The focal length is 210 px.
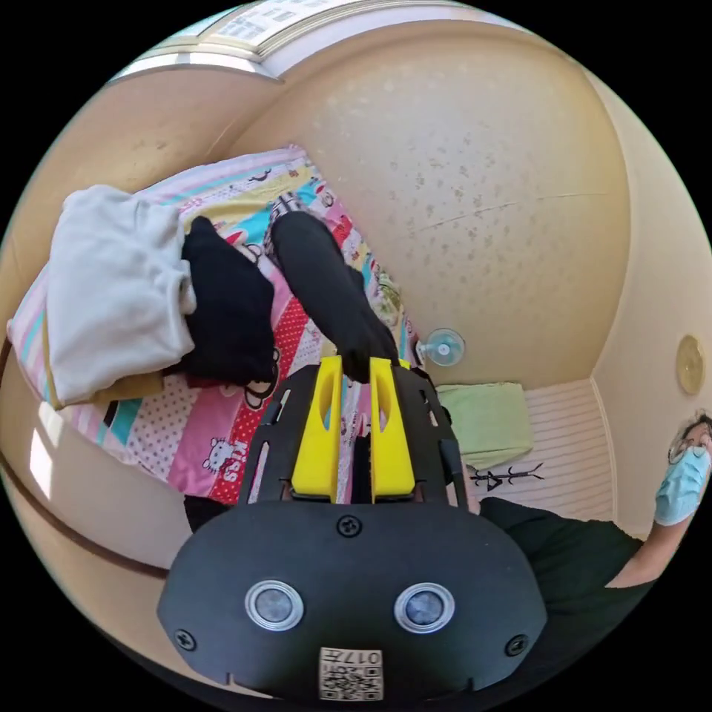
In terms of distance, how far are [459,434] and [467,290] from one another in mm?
1526

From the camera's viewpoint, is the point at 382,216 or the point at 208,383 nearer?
the point at 208,383

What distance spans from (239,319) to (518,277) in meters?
1.758

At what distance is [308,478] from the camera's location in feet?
0.209

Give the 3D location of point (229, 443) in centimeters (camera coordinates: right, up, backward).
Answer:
(-30.9, -19.4, -42.6)

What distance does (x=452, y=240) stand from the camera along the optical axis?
1.191m

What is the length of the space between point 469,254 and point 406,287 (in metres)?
0.546

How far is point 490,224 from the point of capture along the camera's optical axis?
101.5 cm

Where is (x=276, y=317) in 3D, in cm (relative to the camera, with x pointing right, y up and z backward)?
(-26.3, 14.5, -63.5)

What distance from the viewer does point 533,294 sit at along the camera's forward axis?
1275mm

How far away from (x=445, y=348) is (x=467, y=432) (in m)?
1.121

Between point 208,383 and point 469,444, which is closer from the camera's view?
point 208,383

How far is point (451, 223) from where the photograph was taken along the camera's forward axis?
110.0cm

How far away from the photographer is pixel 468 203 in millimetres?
963

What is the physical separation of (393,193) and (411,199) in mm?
117

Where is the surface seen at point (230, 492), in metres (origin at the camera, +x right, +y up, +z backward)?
(-0.311, -0.315, -0.395)

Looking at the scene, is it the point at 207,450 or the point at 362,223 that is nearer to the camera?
the point at 207,450

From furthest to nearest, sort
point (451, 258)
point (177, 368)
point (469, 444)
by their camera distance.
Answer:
point (469, 444), point (451, 258), point (177, 368)

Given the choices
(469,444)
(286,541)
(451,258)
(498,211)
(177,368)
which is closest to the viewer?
(286,541)

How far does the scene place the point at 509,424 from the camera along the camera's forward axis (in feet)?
6.229

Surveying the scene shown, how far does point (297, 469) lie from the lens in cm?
6.6

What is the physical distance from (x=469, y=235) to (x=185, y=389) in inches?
63.92

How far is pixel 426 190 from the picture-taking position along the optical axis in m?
0.981
